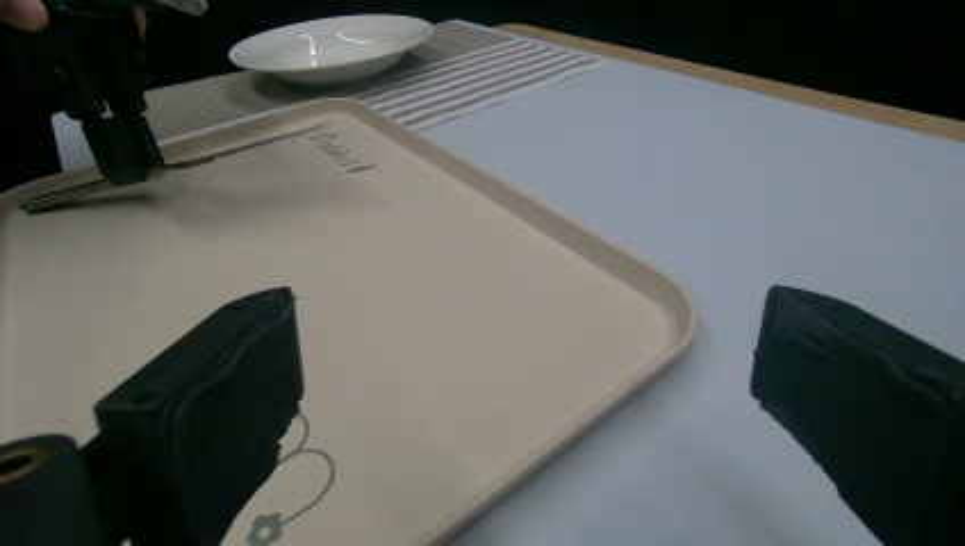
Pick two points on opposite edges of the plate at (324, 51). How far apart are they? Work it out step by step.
Physical size ≈ 18.9 cm
Opposite edges: (231, 60), (417, 43)
Size in the image = √((417 − 231)² + (60 − 43)²) = 187 px
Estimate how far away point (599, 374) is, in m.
0.20
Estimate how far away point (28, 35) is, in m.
0.27
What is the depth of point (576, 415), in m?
0.18
